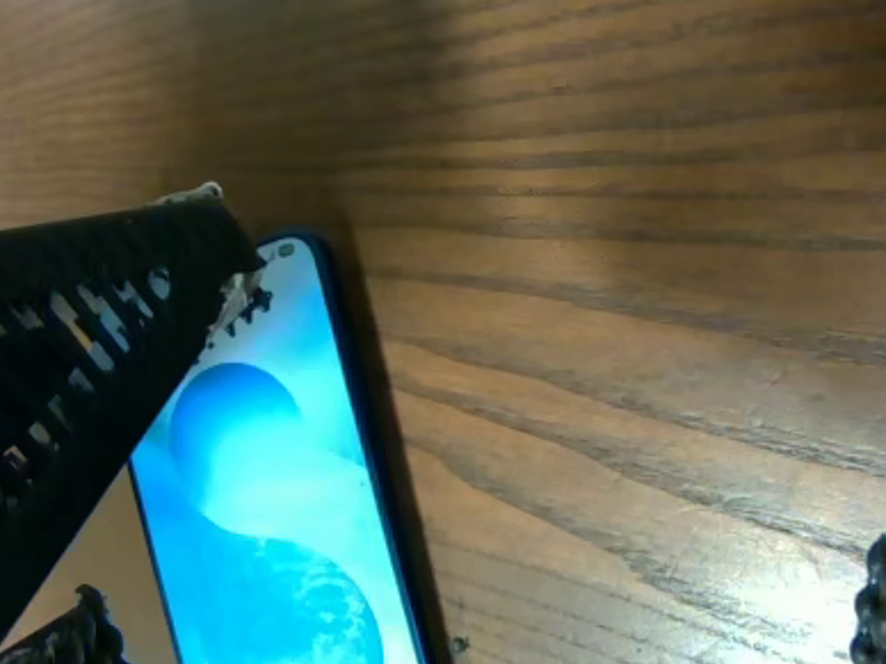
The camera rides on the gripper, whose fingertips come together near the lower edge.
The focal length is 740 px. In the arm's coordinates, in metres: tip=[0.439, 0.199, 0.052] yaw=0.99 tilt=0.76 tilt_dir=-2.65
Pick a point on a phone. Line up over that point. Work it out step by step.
Phone: pixel (300, 603)
Spot straight below the gripper: (671, 538)
Error right in the picture ≈ -0.103 m
Error up in the picture ≈ -0.038 m
Picture right, in the arm's axes = (cos(yaw), sin(yaw)) = (cos(0.99), sin(0.99)) = (0.549, 0.836)
Picture up, in the arm's axes = (-sin(yaw), cos(yaw)) = (-0.836, 0.549)
Move = error right × picture right + error up × picture up = -0.103 × (0.549, 0.836) + (-0.038) × (-0.836, 0.549) = (-0.025, -0.107) m
Goal = tip + move = (0.439, 0.199) + (-0.025, -0.107) = (0.414, 0.092) m
Length of the move = √((-0.025)² + (-0.107)²) = 0.110 m
Already lined up (within 0.02 m)? 0.110 ≥ 0.02, so no
